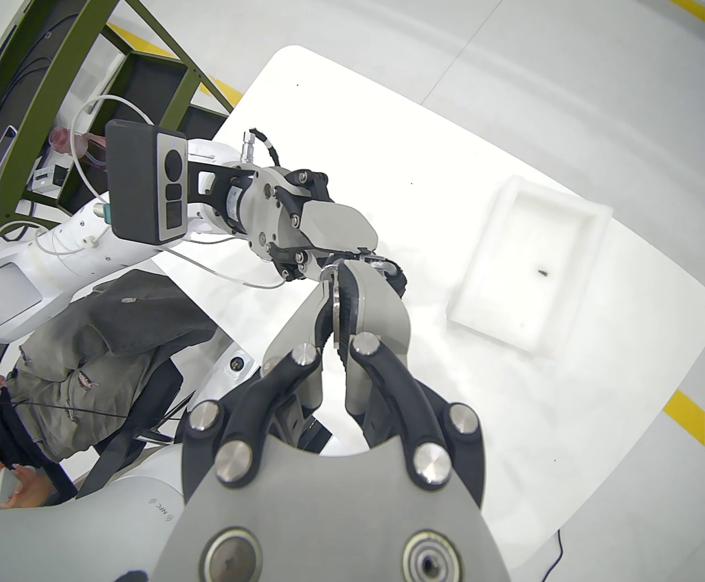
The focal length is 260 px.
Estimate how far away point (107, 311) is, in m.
0.619
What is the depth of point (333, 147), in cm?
52.9
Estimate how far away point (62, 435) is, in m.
0.653
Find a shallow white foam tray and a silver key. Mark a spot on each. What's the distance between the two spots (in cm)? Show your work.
Shallow white foam tray: pixel (530, 275), depth ≈ 41.9 cm
Silver key: pixel (335, 309), depth ≈ 11.1 cm
Offset across the image ≈ 32.0 cm
Depth offset = 41.9 - 11.1 = 30.8 cm
Total distance = sqrt(offset across the image^2 + depth offset^2) = sqrt(32.0^2 + 30.8^2) = 44.4 cm
